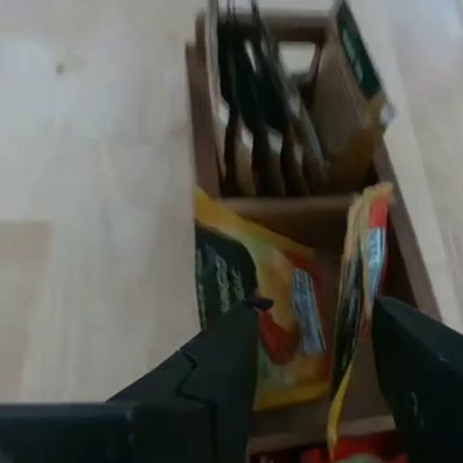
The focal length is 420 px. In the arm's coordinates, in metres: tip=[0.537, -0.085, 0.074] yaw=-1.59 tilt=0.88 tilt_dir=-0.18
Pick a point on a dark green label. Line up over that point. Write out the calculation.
Dark green label: at (356, 57)
Where the gripper would land: (266, 368)
Error right in the picture: about 0.018 m
Error up in the picture: about 0.091 m
Picture right, in the arm's axes = (cos(yaw), sin(yaw)) = (cos(-1.59), sin(-1.59)) = (-0.019, -1.000)
Picture up, in the arm's axes = (-sin(yaw), cos(yaw)) = (1.000, -0.019)
Move = error right * picture right + error up * picture up = 0.018 * (-0.019, -1.000) + 0.091 * (1.000, -0.019) = (0.091, -0.020) m
Target = tip + move = (0.537, -0.085) + (0.091, -0.020) = (0.628, -0.105) m
Length of the move = sqrt(0.091^2 + (-0.020)^2) = 0.093 m
Lined up already (within 0.02 m)? 0.093 >= 0.02, so no
